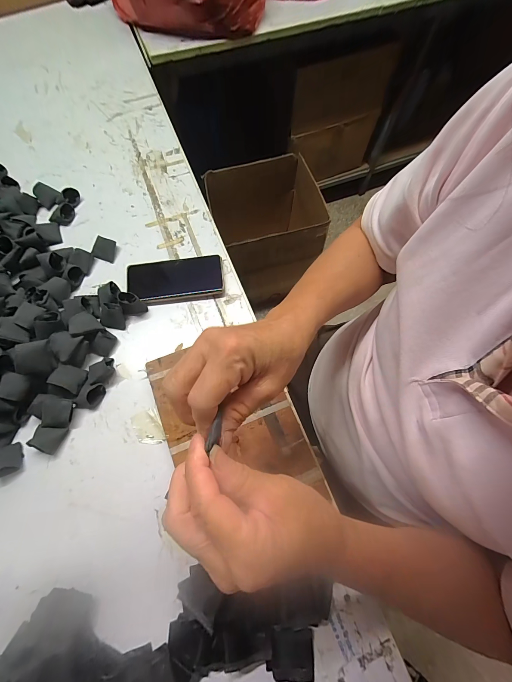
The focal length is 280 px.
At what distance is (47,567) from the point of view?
0.349 meters

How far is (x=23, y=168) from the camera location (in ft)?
1.924

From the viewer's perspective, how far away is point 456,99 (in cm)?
124.6

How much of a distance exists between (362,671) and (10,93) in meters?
1.180

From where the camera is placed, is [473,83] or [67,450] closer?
[67,450]

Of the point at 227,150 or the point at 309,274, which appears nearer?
the point at 309,274

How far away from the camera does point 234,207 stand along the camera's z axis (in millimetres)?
1166

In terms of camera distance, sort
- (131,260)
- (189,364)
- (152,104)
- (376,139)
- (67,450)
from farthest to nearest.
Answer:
(376,139) → (152,104) → (131,260) → (67,450) → (189,364)

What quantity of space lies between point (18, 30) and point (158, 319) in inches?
33.03

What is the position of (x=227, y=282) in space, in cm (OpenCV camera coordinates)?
(-4.9, -10.1, 49.3)

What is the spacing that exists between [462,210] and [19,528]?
1.916 ft

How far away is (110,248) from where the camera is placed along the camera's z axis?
0.498 metres

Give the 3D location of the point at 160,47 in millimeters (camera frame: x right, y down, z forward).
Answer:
(-228, -704, 679)

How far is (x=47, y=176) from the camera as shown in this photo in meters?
0.575

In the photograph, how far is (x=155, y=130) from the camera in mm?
609

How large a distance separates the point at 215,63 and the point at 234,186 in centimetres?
36.5

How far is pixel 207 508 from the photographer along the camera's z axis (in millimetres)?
146

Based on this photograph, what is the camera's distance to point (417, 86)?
1120 millimetres

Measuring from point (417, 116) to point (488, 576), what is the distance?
5.365 ft

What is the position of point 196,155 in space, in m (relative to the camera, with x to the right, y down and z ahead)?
(-0.232, -0.724, 1.104)

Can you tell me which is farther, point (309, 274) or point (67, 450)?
point (67, 450)

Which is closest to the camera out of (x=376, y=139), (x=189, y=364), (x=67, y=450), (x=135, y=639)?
(x=189, y=364)

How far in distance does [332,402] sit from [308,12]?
972 millimetres
